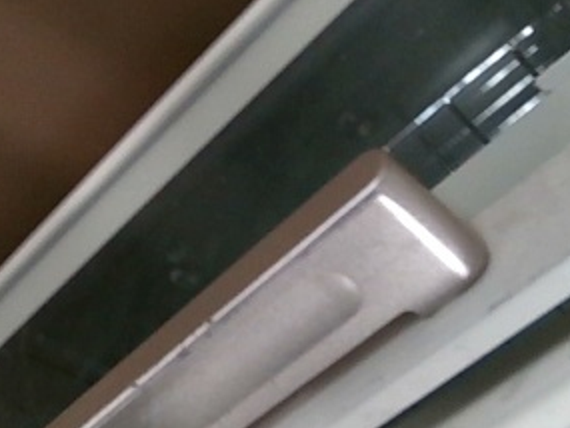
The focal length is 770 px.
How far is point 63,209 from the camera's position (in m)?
0.296

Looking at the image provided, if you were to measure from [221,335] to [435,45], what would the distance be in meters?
0.108

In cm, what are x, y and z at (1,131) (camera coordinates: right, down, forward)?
(-11.4, -3.4, 29.8)

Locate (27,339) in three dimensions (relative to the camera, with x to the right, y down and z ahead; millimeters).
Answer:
(-98, 48, 282)

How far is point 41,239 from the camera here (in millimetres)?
299

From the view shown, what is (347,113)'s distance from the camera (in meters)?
0.220

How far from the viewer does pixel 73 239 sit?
0.284 meters

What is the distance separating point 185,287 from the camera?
26.6cm

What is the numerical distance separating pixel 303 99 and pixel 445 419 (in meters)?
0.120

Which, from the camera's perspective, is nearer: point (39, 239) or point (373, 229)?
point (373, 229)

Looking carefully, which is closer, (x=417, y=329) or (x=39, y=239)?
(x=417, y=329)

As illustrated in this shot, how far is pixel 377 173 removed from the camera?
0.419 feet

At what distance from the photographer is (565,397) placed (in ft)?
0.442

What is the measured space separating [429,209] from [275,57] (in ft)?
0.438

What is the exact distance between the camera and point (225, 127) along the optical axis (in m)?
0.255

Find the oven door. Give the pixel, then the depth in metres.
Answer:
(123, 221), 0.268 metres

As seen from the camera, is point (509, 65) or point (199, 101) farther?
point (199, 101)

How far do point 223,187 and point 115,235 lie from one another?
0.047m
